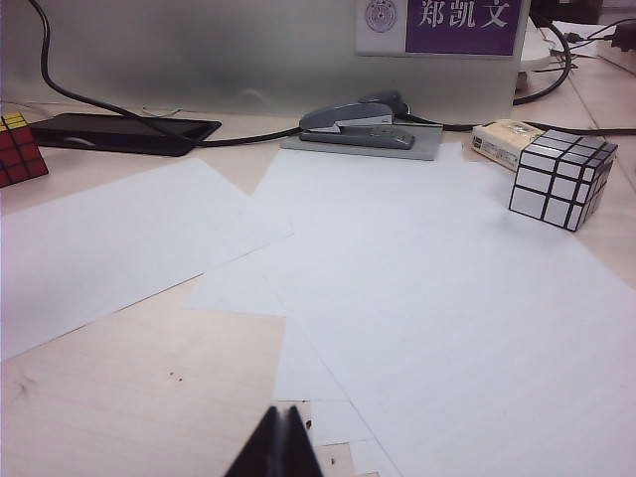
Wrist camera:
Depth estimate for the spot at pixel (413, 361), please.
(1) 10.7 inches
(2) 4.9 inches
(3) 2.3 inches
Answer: 1
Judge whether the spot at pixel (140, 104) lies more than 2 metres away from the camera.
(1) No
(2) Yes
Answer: 1
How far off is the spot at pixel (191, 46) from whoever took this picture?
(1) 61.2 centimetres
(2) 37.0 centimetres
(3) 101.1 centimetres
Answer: 1
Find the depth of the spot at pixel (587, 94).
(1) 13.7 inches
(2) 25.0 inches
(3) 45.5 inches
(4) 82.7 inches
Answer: 2
